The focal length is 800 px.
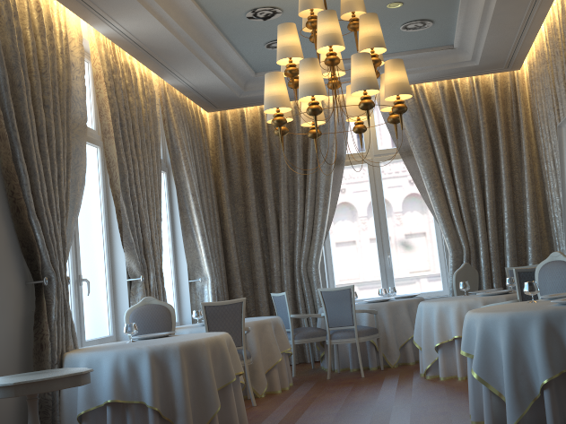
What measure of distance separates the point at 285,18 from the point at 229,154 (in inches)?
152

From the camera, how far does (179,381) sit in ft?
21.1

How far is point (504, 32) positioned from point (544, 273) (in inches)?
154

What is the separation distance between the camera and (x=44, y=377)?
5.34 m

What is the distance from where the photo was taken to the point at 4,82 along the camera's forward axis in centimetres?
647

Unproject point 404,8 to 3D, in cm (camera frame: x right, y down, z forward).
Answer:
(147, -245, 940)

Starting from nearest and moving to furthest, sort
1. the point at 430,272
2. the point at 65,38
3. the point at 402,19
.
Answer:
the point at 65,38
the point at 402,19
the point at 430,272

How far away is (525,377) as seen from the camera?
5.57 m

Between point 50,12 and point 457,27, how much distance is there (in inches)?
206

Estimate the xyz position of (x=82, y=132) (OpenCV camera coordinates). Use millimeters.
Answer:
(-1985, -796, 7944)

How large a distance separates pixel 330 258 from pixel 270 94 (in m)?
5.86

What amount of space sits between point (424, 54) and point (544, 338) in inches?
263

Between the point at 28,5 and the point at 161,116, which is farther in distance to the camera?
the point at 161,116

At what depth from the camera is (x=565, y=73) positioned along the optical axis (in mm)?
9097

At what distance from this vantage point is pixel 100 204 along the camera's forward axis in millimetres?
9111

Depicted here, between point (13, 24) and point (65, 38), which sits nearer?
point (13, 24)

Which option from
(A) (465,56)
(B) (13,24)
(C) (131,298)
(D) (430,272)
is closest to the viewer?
(B) (13,24)

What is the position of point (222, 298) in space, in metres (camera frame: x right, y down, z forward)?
(-0.88, 1.26, 11.71)

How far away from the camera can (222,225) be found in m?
12.5

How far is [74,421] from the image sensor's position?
6.57 m

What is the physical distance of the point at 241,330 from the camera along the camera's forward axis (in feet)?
27.7

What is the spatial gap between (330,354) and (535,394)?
14.9ft

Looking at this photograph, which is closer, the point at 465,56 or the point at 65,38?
the point at 65,38
